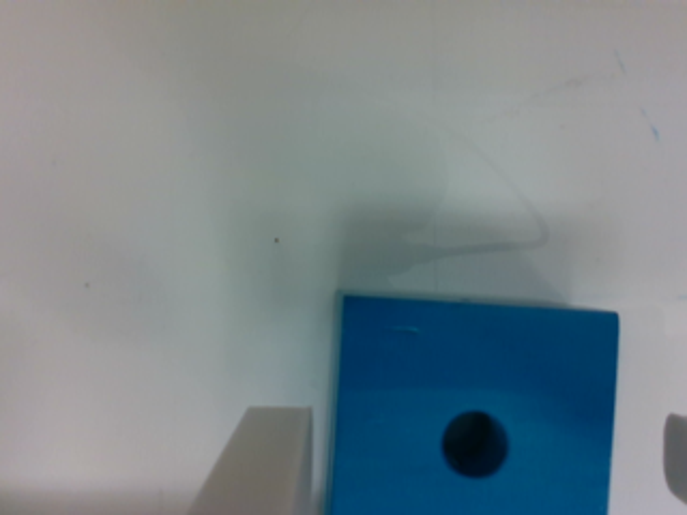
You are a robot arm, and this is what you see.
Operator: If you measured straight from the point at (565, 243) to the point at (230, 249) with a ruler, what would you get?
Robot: 8.9 cm
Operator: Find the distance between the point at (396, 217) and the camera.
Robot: 17.3 cm
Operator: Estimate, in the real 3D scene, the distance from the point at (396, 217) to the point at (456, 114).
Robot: 3.2 cm
